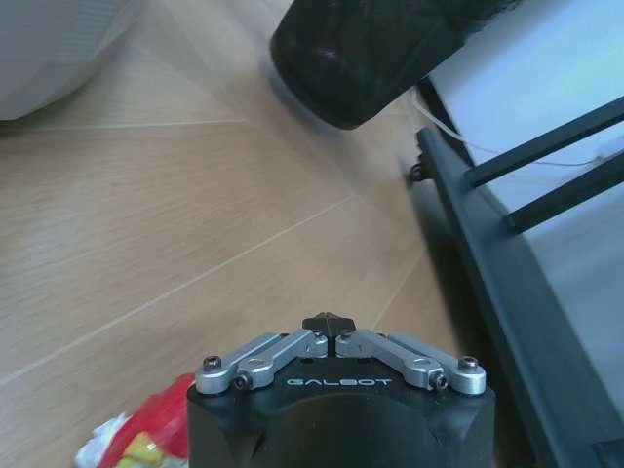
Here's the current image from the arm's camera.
### Which one's further back, the bin near (370, 50) or the red-and-white wrapper near (147, 440)?
bin

### So how far away from us is the spot at (589, 200) in this picture? Use millimetres.
920

### Is the spot at (141, 158) set back farther from the camera than the spot at (82, 221)?
Yes

### In the actual world, the red-and-white wrapper near (147, 440) is how far from the bin near (370, 50)? Use millimetres.
467

